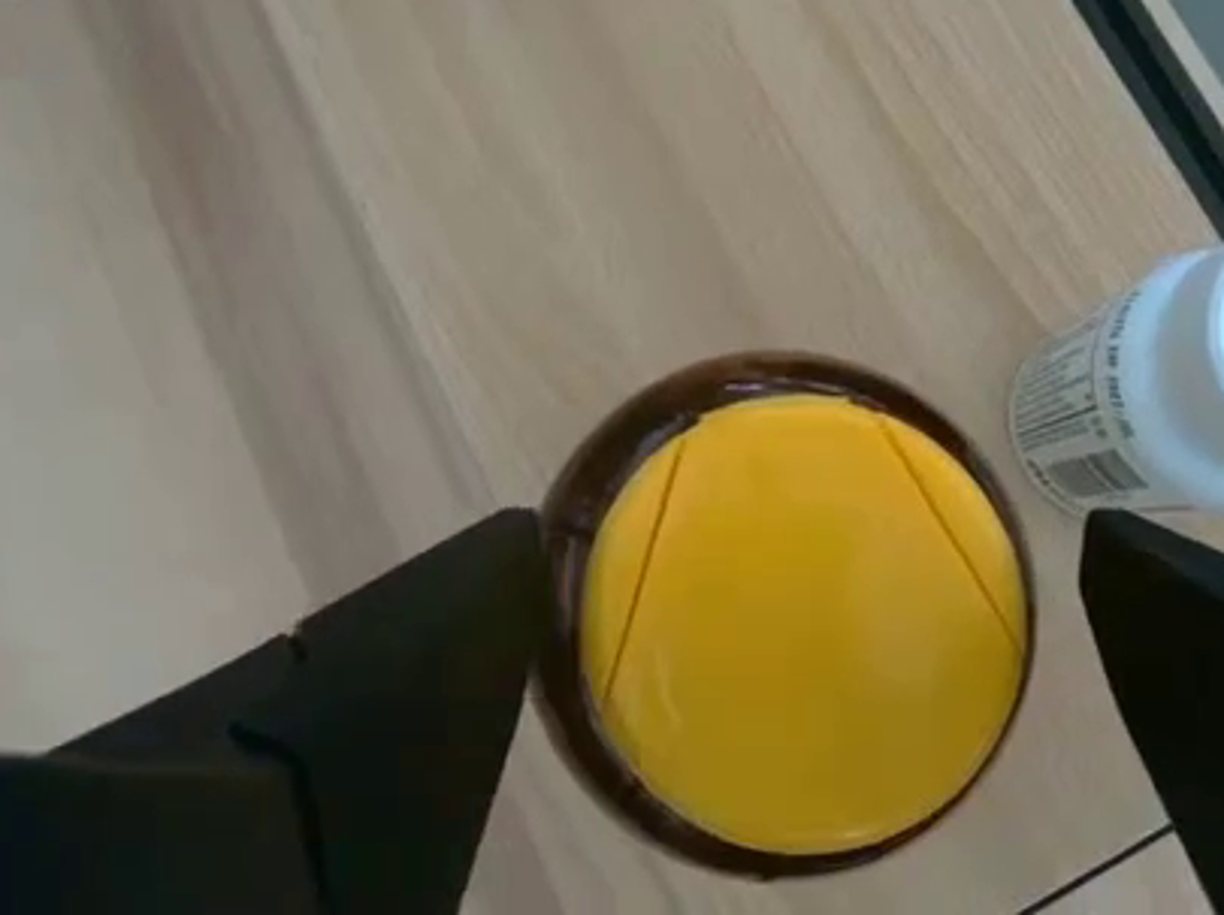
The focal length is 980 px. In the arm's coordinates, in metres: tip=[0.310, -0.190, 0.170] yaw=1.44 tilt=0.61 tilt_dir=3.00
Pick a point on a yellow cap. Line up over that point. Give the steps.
Yellow cap: pixel (799, 605)
Spot straight below the gripper: (823, 544)
Gap right in the image ≈ -0.003 m
Gap up in the image ≈ -0.006 m
Image right, in the arm's axes = (cos(yaw), sin(yaw)) = (cos(1.44), sin(1.44)) = (0.130, 0.991)
Image up, in the arm's axes = (-sin(yaw), cos(yaw)) = (-0.991, 0.130)
Move = gap right × image right + gap up × image up = -0.003 × (0.130, 0.991) + (-0.006) × (-0.991, 0.130) = (0.006, -0.004) m
Goal = tip + move = (0.310, -0.190) + (0.006, -0.004) = (0.316, -0.194) m
Distance to move = √(0.006² + (-0.004)²) = 0.007 m
Already lined up (within 0.02 m)? 0.007 < 0.02, so yes
